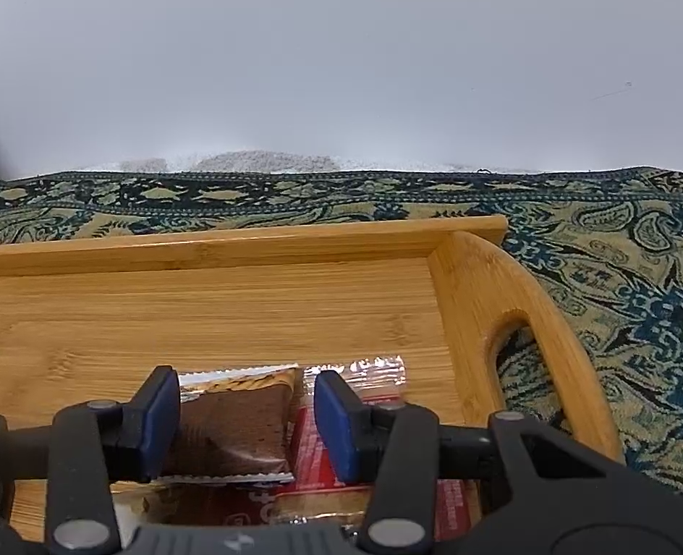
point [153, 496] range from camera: 0.143m.
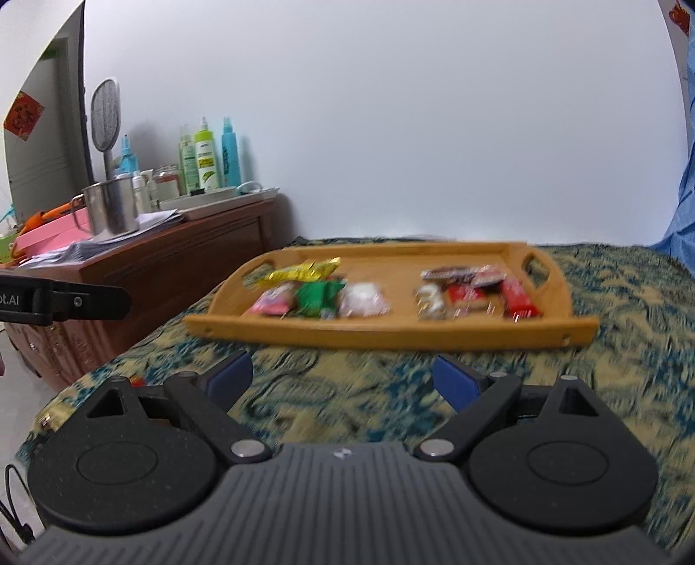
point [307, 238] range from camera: 0.739m.
